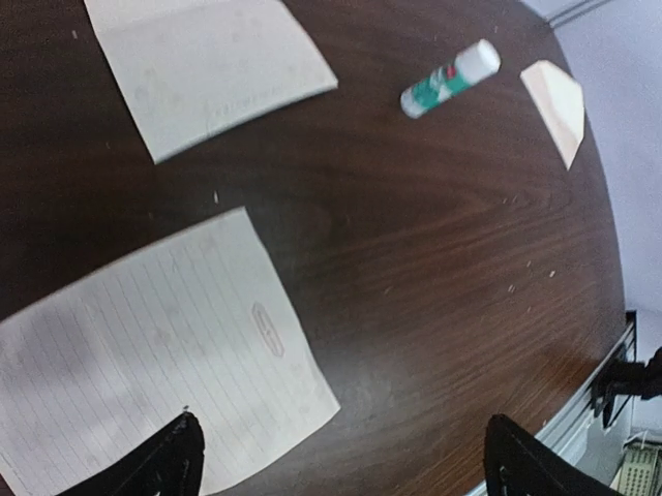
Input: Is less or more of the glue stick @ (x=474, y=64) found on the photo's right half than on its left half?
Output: more
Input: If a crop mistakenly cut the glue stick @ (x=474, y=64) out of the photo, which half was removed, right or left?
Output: right
